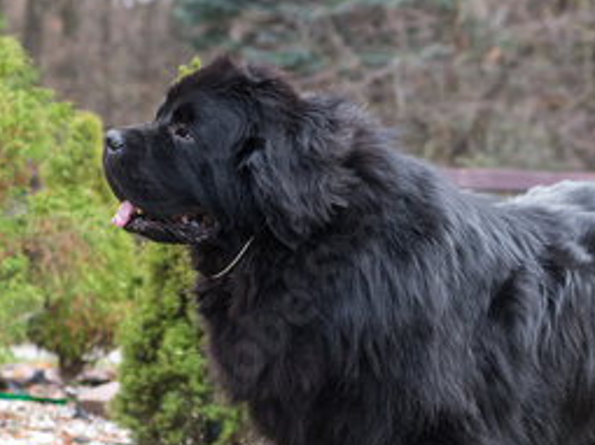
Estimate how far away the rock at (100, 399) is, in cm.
694.1
